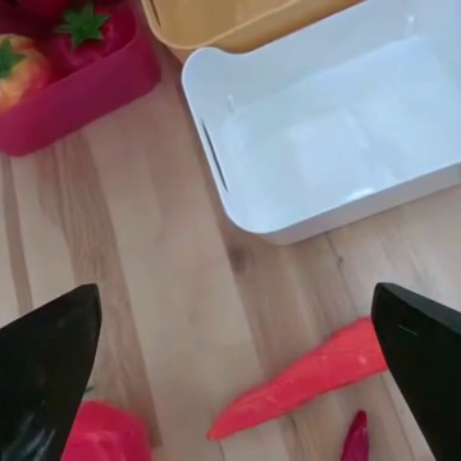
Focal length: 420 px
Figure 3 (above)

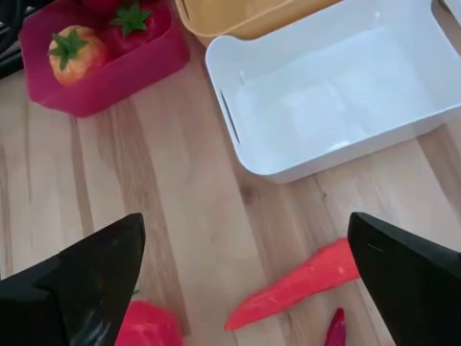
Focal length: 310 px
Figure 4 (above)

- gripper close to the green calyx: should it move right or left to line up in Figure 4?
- left
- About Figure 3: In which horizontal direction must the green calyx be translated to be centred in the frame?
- right
